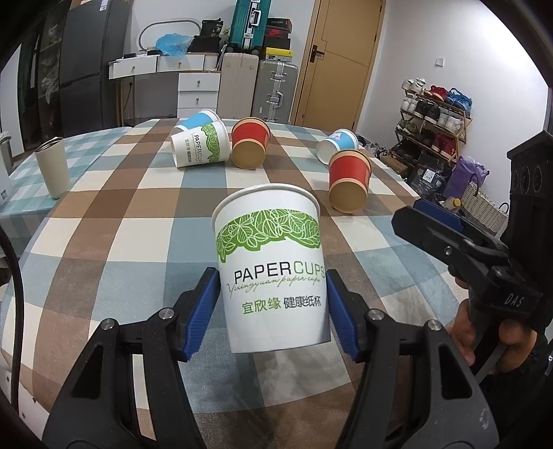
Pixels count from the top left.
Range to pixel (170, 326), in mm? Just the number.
67
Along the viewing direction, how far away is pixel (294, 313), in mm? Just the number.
90
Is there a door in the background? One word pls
Yes
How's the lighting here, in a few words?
bright and fairly even
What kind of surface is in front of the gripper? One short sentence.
It's a flat surface with a checked pattern in brown, cream and blue-grey.
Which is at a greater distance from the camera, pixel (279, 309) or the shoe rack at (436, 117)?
shoe rack at (436, 117)
